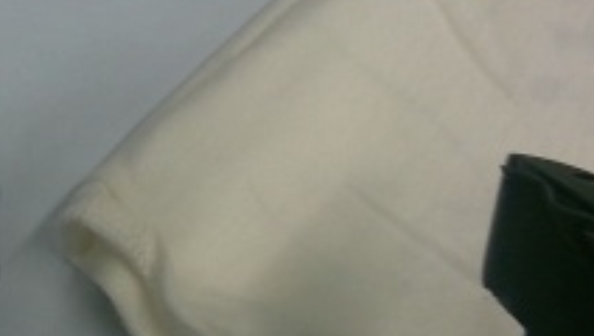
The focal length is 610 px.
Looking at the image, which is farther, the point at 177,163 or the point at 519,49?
the point at 519,49

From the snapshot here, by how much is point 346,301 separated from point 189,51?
7.3 cm

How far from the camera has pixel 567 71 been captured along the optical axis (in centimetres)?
17.8

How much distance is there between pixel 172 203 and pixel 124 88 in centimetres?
3.3

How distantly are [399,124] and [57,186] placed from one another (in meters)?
0.084

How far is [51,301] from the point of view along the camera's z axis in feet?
0.390

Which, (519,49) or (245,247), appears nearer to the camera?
(245,247)

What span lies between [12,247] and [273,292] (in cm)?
5.7

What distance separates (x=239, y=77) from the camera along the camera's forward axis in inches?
6.08

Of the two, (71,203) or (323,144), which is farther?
(323,144)

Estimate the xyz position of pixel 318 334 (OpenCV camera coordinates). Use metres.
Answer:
(0.004, 0.034, 0.129)

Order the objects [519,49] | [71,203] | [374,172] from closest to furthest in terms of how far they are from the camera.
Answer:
[71,203] → [374,172] → [519,49]

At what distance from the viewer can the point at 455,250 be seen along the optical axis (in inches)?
5.71

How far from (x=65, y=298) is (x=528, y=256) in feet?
0.279

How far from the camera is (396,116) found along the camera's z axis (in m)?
0.159

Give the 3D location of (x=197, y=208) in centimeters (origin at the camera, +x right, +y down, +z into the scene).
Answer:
(-2.2, 0.9, 13.5)

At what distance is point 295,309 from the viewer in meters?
0.130

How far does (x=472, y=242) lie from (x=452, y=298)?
15 mm

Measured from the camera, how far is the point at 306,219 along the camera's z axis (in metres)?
0.140

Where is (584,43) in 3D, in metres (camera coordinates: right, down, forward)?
(0.078, -0.035, 0.185)

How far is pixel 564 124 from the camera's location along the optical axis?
0.169 m

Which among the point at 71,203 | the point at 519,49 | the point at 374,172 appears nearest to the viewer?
the point at 71,203

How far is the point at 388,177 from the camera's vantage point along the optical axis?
150mm
